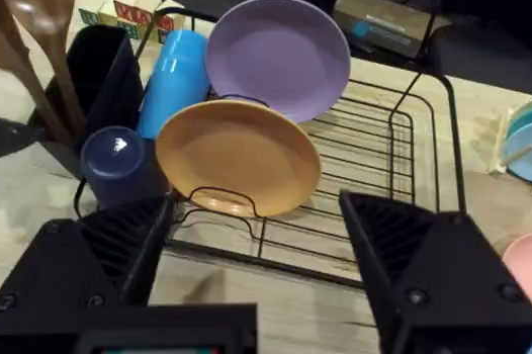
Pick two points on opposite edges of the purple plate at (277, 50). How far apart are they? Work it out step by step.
True size ≈ 17.1 cm
Opposite edges: (213, 30), (348, 78)
Size in the image = √((348 − 213)² + (78 − 30)²) = 143 px
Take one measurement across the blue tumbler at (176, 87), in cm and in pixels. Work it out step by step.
True size ≈ 6.9 cm
Opposite edges: (151, 78), (205, 97)
Size in the image = √((205 − 151)² + (97 − 78)²) = 57 px
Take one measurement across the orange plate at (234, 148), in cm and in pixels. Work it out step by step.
True size ≈ 17.0 cm
Opposite edges: (160, 133), (319, 176)
Size in the image = √((319 − 160)² + (176 − 133)²) = 165 px
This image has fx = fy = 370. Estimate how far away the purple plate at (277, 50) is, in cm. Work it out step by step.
Distance from the camera = focal length × true size ÷ size in the image = 370 × 17.1 ÷ 143 = 44.2 cm
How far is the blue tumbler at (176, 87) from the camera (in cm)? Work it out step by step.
Distance from the camera = focal length × true size ÷ size in the image = 370 × 6.9 ÷ 57 = 44.8 cm
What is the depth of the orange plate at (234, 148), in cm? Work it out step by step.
Distance from the camera = focal length × true size ÷ size in the image = 370 × 17.0 ÷ 165 = 38.1 cm
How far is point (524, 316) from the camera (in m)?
0.103
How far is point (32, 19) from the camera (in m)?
0.342
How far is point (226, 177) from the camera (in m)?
0.428
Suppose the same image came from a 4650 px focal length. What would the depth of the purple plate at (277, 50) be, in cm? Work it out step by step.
Distance from the camera = focal length × true size ÷ size in the image = 4650 × 17.1 ÷ 143 = 556.0 cm
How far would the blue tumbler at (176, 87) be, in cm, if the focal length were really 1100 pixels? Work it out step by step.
Distance from the camera = focal length × true size ÷ size in the image = 1100 × 6.9 ÷ 57 = 133.2 cm
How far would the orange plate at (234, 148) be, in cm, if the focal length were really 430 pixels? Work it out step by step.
Distance from the camera = focal length × true size ÷ size in the image = 430 × 17.0 ÷ 165 = 44.3 cm
